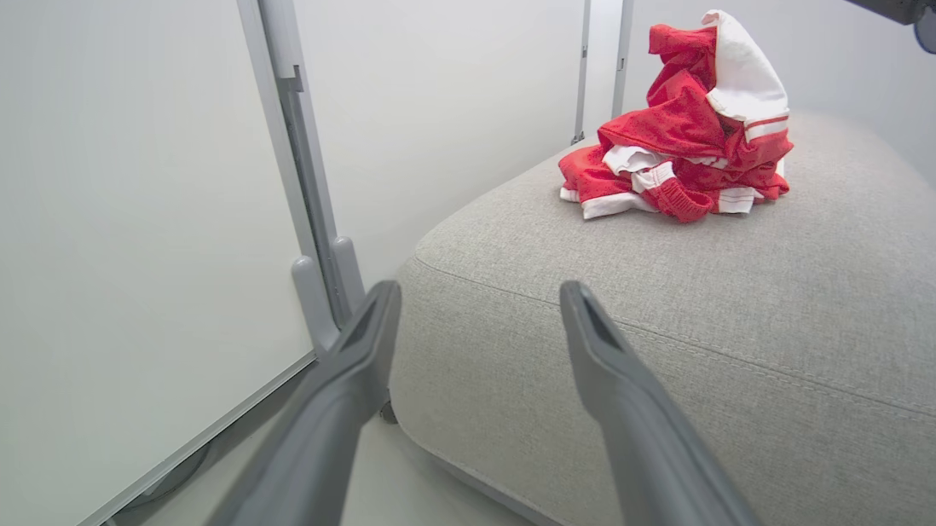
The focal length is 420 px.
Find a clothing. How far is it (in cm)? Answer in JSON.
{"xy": [679, 153], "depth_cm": 37.2}
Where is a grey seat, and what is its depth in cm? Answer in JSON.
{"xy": [800, 327], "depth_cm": 26.7}
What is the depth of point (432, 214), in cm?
88.3
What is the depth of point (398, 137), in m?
0.746
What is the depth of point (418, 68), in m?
0.748
